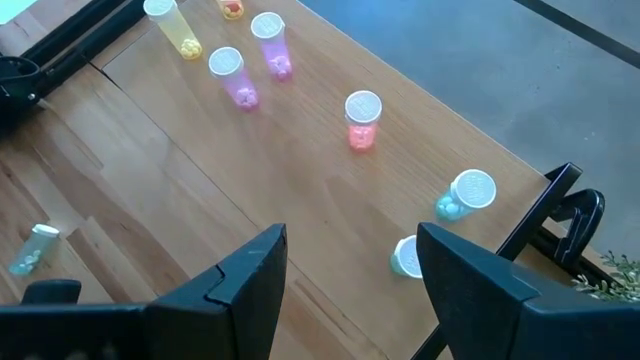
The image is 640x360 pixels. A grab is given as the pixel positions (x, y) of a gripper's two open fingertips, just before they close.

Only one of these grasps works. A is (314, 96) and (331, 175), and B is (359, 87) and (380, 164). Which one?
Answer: B

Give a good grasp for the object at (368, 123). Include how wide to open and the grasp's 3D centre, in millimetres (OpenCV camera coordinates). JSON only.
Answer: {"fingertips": [[333, 124], [391, 128]], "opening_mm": 47, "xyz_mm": [28, -43, 262]}

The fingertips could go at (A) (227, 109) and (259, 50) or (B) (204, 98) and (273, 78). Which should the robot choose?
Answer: B

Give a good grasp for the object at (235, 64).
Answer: [[212, 96], [261, 69]]

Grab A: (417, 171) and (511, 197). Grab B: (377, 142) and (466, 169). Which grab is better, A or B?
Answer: A

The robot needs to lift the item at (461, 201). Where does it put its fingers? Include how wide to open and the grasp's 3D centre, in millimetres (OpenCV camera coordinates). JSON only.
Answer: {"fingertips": [[439, 173], [482, 226]], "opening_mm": 48, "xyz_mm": [98, 14, 239]}

